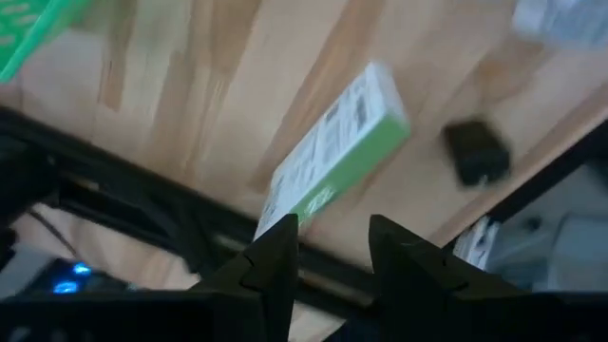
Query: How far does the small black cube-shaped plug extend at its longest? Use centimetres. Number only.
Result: 4.4
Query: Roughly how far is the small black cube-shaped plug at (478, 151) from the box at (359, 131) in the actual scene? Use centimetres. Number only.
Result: 8.9
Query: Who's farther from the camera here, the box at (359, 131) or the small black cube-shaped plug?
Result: small black cube-shaped plug
